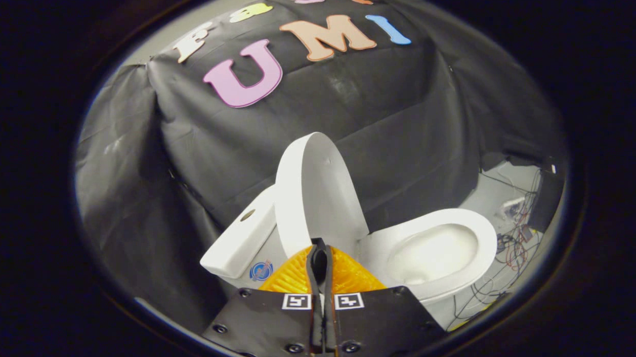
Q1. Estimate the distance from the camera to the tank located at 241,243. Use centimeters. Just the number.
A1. 23.3

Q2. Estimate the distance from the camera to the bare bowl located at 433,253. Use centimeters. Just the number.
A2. 35.3

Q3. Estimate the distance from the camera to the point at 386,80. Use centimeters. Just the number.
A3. 54.4

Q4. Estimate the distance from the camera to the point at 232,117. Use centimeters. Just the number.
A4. 54.9

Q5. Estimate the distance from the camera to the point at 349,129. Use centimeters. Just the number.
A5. 61.5

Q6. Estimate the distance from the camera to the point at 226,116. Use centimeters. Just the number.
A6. 54.3

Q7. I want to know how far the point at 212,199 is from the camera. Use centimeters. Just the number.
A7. 62.0

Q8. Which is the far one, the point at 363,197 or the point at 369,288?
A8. point at 363,197

